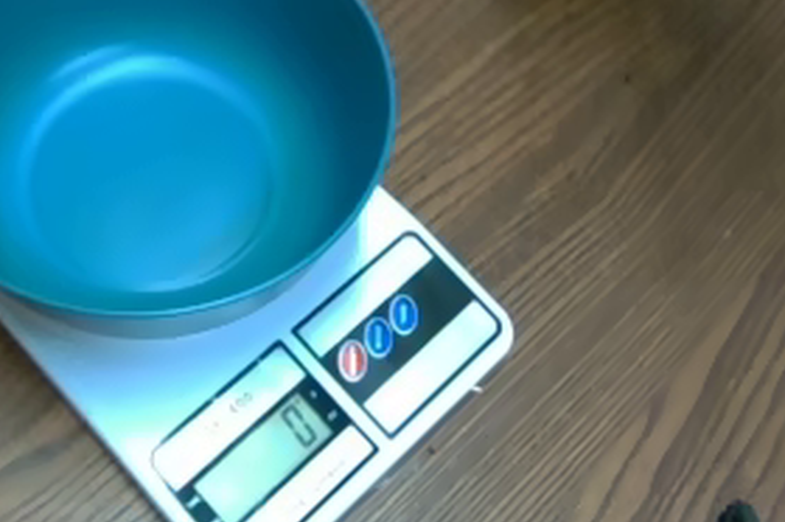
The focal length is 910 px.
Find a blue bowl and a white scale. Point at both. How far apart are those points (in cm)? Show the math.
Blue bowl: at (144, 88), depth ≈ 37.4 cm
White scale: at (256, 416), depth ≈ 33.8 cm
Offset in the image plane ≈ 13.6 cm
Depth offset = 37.4 − 33.8 = 3.6 cm
Total distance = √(offset in the image plane² + depth offset²) = √(13.6² + 3.6²) = 14.1 cm
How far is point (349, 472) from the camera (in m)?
0.335
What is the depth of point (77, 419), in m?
0.353
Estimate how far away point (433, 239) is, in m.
0.373
